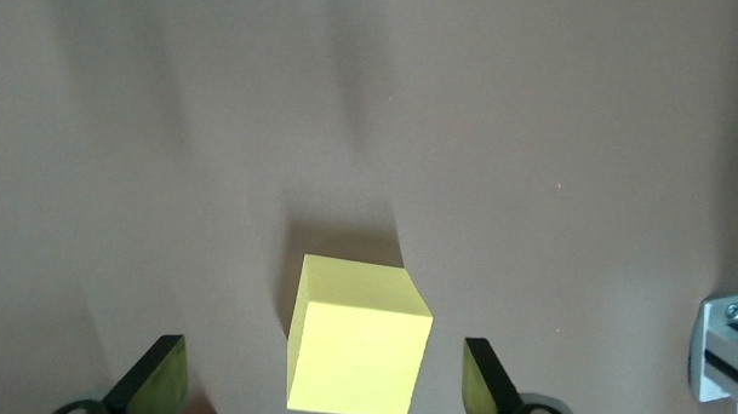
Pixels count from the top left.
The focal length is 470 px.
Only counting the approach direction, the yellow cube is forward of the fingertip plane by 59 millimetres.
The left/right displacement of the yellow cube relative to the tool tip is 14 millimetres to the right.
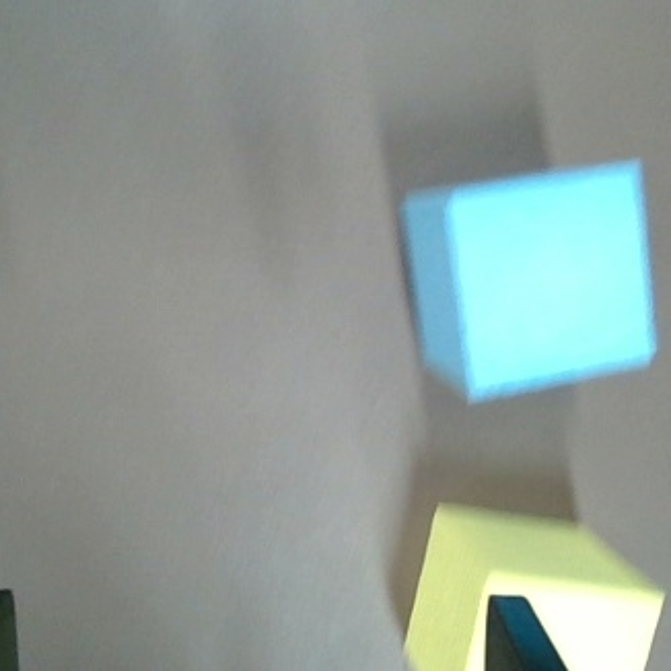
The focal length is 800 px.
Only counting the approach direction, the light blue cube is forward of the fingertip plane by 82 millimetres.
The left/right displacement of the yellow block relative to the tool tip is 107 millimetres to the right.
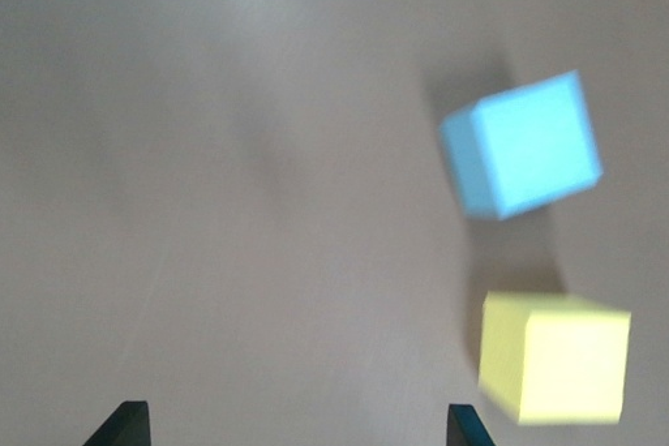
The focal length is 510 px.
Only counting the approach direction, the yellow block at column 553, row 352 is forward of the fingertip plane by 120 millimetres.
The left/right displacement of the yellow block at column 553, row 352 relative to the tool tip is 136 millimetres to the right.
